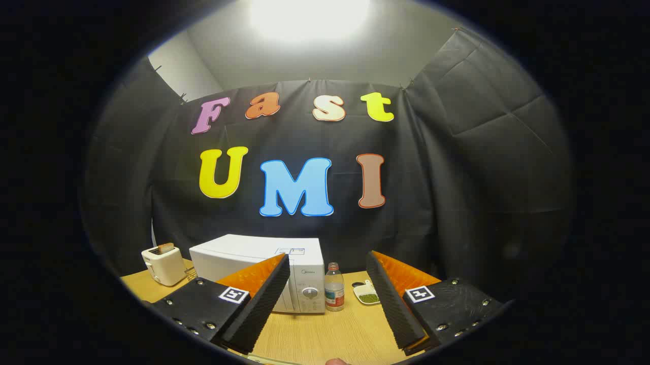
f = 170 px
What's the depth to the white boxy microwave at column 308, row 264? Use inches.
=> Depth: 13.5 in.
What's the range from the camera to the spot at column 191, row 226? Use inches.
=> 25.9 in from the camera.
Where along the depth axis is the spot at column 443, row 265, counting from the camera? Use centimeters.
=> Estimated at 52.7 cm.
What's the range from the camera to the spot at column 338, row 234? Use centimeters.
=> It's 74.2 cm away.
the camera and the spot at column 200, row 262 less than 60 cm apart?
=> Yes
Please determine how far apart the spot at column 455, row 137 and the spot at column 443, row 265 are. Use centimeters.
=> Around 63.7 cm, point to point.
